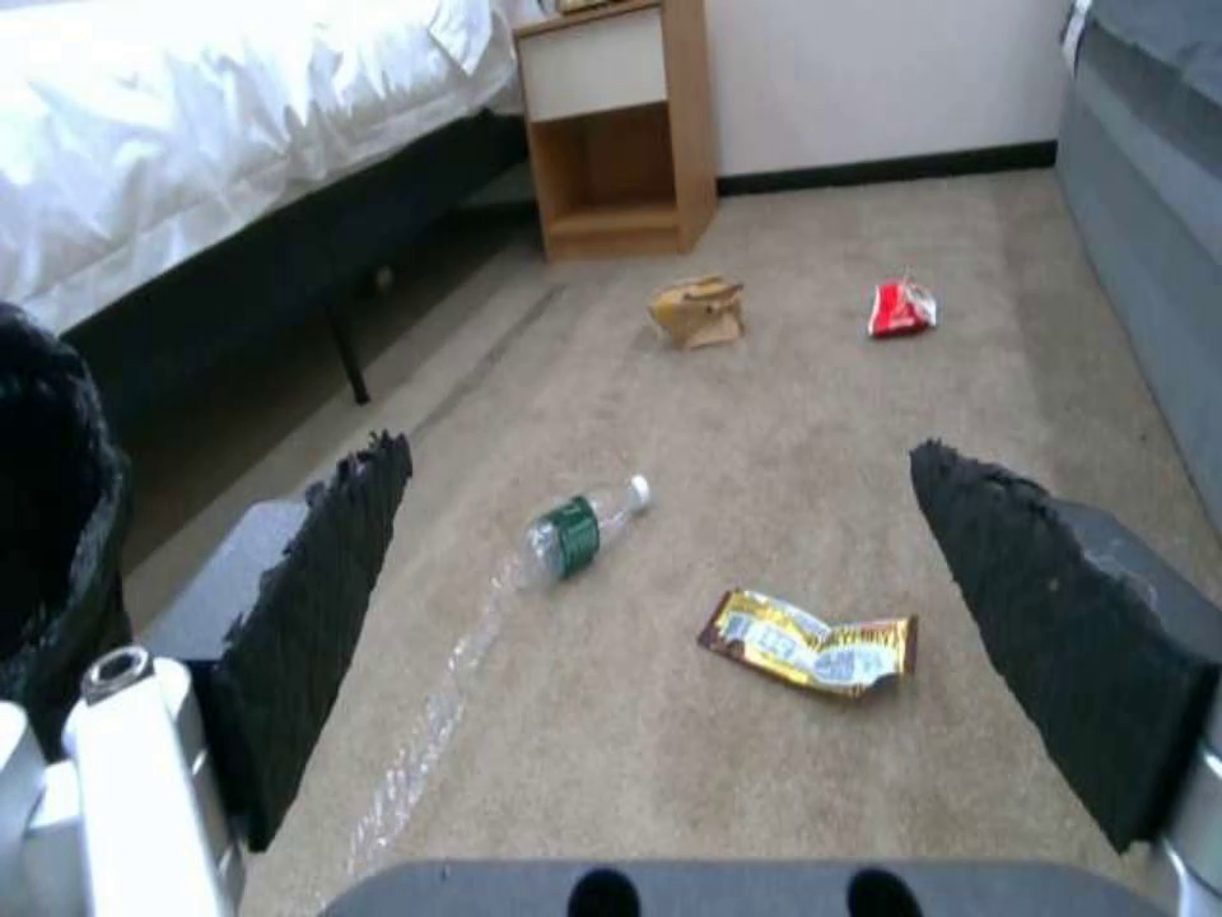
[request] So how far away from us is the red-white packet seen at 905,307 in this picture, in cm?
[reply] Roughly 107.8 cm
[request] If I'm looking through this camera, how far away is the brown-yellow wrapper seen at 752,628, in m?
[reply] Roughly 0.644 m
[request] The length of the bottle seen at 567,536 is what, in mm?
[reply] Roughly 198 mm
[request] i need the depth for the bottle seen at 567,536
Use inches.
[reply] Roughly 29.2 in
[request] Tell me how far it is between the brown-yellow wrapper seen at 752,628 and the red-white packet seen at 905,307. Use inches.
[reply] Roughly 25.9 in
